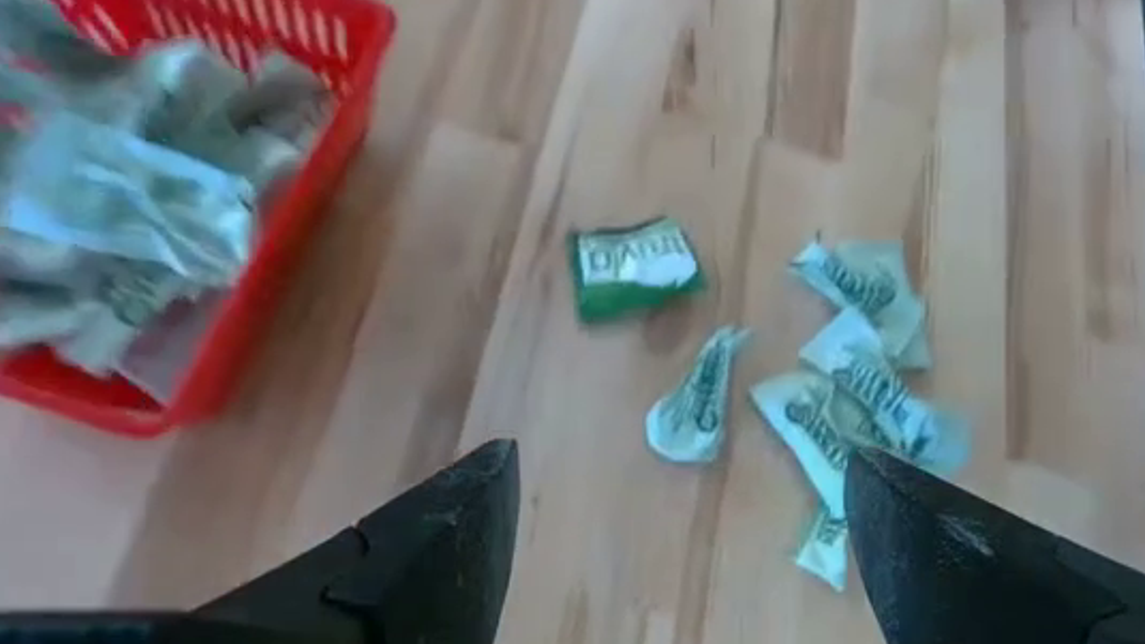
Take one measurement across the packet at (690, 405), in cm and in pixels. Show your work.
Physical size: about 4.7 cm
Edges: (677, 460), (706, 344)
Size in the image = sqrt((706 - 677)^2 + (460 - 344)^2) = 120 px
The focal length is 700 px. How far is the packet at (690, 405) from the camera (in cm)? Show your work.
Depth = focal length * physical size / size in the image = 700 * 4.7 / 120 = 27.4 cm
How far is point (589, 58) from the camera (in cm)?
30.9
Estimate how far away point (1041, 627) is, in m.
0.065
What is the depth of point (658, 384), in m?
0.267
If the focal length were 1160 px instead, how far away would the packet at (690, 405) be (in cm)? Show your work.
Depth = focal length * physical size / size in the image = 1160 * 4.7 / 120 = 45.4 cm
